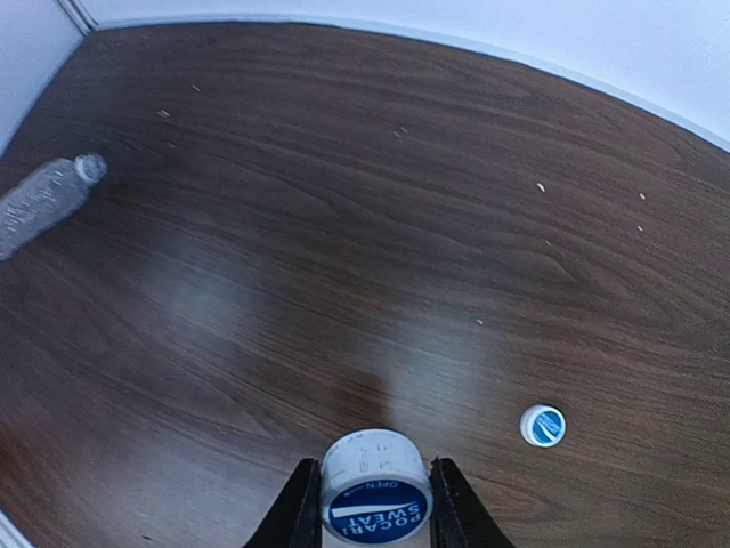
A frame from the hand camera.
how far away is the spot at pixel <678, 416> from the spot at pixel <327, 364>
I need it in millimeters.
305 mm.
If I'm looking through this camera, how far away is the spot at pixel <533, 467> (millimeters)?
248 mm.
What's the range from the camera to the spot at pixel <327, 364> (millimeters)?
284 mm.
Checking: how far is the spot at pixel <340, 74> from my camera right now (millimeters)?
374 mm.
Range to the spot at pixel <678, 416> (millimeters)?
244 mm.
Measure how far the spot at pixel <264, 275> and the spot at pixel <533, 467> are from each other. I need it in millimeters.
261 mm.
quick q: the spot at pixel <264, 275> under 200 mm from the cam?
No.
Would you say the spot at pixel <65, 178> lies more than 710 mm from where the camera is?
No.
